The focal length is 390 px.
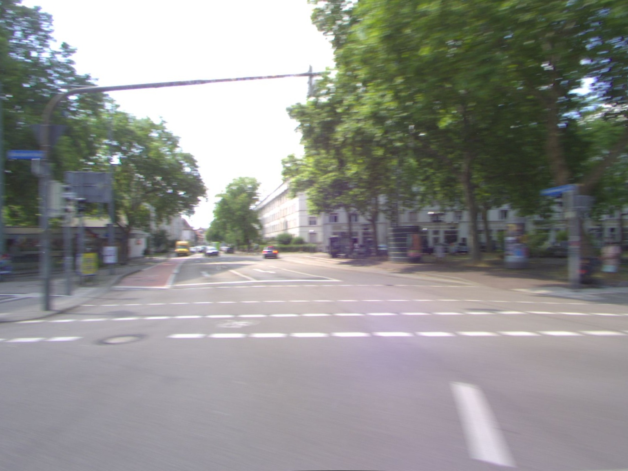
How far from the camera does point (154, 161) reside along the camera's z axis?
43.6 m

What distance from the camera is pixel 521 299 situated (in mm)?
11063

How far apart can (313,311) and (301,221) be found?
67199 mm

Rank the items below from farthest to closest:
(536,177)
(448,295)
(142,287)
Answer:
(536,177) → (142,287) → (448,295)

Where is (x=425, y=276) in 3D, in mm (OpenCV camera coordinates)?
(5932, 2073, 20134)

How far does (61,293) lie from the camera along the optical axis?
540 inches

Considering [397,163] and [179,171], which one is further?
[179,171]

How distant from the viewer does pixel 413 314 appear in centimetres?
830

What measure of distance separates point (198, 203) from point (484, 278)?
133 feet

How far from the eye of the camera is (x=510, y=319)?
24.6 feet

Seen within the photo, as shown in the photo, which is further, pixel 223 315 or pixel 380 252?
pixel 380 252

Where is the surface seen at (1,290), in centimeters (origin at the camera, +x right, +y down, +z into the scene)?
(-1095, 186, 1421)

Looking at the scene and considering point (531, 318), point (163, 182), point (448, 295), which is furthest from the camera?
point (163, 182)

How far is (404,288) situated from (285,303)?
4.99 meters

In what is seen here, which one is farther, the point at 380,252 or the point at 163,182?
the point at 163,182

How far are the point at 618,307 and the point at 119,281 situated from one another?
1864 centimetres

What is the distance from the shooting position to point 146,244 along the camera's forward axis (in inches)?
2605

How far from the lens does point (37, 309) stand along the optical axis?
10.3 metres

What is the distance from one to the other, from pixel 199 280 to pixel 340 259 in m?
22.5

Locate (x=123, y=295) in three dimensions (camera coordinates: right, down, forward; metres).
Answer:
(-6.30, 1.93, 13.18)

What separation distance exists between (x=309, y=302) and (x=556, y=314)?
19.3ft

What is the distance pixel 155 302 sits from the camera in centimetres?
1143

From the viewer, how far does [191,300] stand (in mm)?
11634
